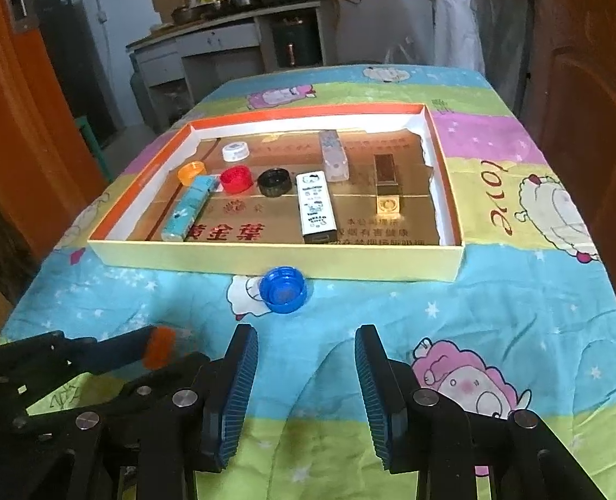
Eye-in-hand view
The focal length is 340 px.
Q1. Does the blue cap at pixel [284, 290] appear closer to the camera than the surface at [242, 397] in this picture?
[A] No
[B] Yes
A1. [A]

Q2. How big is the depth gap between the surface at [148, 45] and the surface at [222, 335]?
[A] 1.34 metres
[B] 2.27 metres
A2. [A]

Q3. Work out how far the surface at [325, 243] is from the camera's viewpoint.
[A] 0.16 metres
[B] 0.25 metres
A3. [B]

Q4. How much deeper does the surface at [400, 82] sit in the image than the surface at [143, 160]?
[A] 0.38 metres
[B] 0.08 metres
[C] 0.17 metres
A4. [B]

